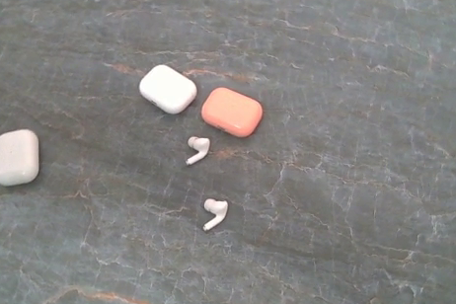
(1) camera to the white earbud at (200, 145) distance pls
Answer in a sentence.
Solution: The white earbud at (200, 145) sits about 39.0 cm away.
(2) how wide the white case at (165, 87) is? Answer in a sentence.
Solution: I'd put it at 5.8 cm.
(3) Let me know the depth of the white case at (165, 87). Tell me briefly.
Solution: 41.1 cm from the camera.
